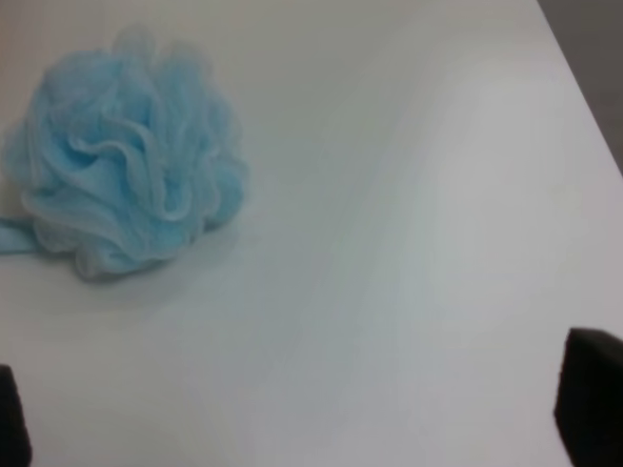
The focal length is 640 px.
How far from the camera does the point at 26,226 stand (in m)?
0.30

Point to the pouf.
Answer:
(128, 168)

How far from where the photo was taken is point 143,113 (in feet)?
0.83

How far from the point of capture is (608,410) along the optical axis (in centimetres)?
10.2

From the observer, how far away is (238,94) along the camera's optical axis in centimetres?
38.6

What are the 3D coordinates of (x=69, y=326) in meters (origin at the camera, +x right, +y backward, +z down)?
(-0.106, -0.283, 0.041)

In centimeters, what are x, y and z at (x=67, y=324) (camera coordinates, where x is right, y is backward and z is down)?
(-10.7, -28.3, 4.0)

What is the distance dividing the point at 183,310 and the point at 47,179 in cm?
8.0

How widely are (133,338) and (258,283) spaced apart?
6.0cm

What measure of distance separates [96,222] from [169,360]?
2.61 inches

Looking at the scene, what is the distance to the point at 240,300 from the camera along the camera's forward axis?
0.29m

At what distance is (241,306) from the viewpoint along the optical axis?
29.1cm

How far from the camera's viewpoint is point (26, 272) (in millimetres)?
300

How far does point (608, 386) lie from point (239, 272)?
21.7 cm

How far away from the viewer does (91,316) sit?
0.939 ft
